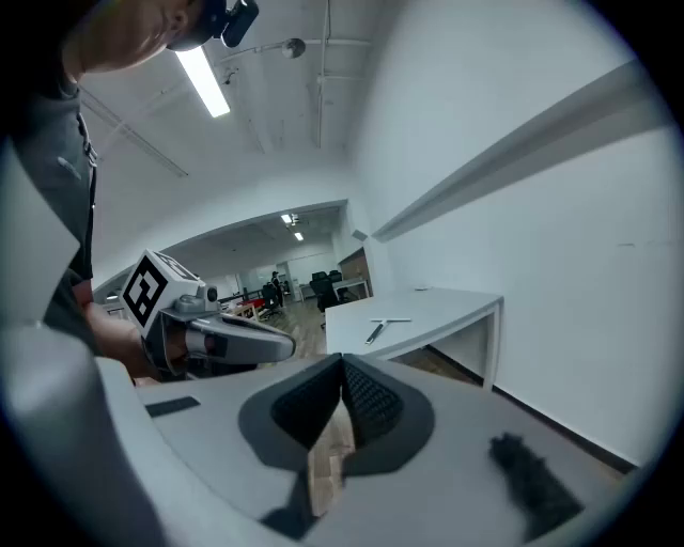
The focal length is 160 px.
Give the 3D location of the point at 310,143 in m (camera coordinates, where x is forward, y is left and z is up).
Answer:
(2.284, 0.572, 2.232)

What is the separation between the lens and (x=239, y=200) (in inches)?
85.75

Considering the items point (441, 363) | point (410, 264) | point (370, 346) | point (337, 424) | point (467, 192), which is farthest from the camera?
point (410, 264)

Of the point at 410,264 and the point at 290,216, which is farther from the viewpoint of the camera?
the point at 290,216

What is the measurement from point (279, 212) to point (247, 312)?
123.79 inches

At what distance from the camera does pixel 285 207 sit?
7.460 ft

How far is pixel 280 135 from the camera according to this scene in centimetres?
202.2

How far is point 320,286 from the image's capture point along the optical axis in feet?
10.924

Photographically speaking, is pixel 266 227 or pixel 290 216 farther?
pixel 266 227

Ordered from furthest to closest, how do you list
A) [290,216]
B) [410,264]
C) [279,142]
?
[290,216], [279,142], [410,264]

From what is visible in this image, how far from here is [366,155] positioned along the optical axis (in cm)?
175.8

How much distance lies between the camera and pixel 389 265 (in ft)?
7.555

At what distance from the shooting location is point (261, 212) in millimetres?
2226

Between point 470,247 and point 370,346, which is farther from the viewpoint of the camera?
point 470,247

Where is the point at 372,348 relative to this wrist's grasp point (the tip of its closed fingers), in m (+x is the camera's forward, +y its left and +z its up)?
(0.509, -0.122, -0.249)

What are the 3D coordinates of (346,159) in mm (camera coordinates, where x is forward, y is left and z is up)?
(2381, -46, 1930)

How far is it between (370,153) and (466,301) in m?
1.833

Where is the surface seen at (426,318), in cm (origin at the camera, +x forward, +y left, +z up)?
(75.9, -42.4, -22.8)

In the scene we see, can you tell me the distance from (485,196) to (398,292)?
3.636ft

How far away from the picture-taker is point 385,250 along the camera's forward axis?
232.0 cm

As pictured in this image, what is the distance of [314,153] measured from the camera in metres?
2.303

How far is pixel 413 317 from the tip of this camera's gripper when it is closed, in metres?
0.837

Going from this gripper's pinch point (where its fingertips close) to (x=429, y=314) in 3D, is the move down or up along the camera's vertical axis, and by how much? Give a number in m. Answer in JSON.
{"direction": "down", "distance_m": 0.166}

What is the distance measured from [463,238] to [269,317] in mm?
5613

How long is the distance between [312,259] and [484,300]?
522.0 cm

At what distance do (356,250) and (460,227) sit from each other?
2719mm

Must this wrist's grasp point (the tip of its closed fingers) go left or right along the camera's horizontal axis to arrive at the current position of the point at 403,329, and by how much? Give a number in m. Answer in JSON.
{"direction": "right", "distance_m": 0.289}
